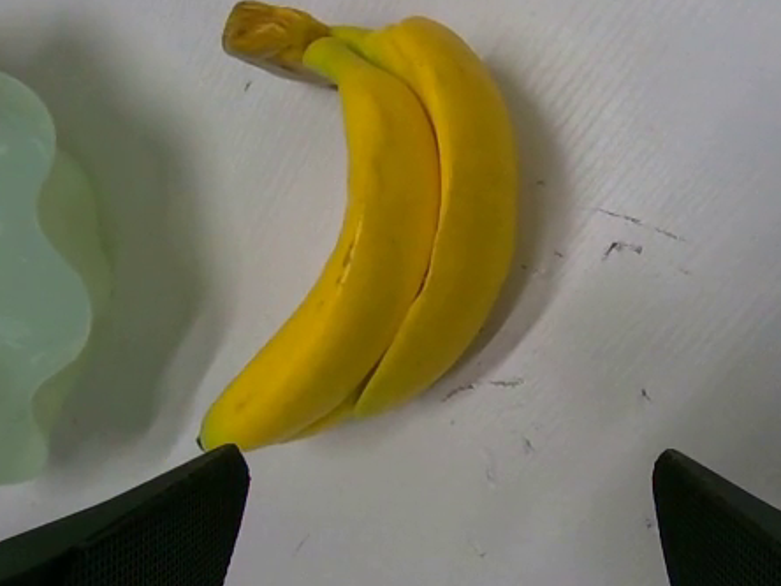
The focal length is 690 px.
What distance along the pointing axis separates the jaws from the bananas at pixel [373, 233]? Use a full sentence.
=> To be level with the bananas at pixel [373, 233], the gripper must still advance 8.4 cm.
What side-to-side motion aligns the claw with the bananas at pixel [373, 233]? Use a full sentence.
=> Centering the tool tip on the bananas at pixel [373, 233] calls for a sideways translation of 2.5 cm left.
